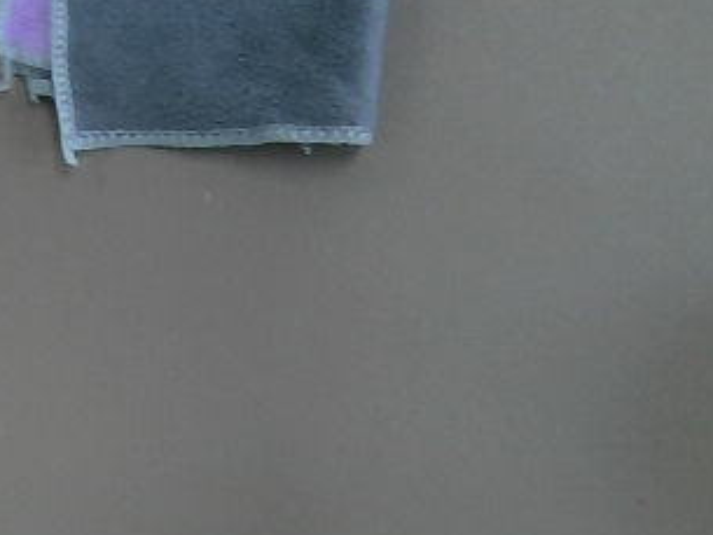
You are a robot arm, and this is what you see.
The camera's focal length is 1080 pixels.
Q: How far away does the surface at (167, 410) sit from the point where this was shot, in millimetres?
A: 375mm
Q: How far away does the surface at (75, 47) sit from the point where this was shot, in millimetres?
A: 361mm
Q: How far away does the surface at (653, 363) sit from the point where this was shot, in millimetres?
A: 384mm
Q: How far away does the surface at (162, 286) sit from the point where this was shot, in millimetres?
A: 374mm
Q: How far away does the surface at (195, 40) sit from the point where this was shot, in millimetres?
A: 362mm
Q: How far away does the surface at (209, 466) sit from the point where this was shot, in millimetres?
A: 377mm
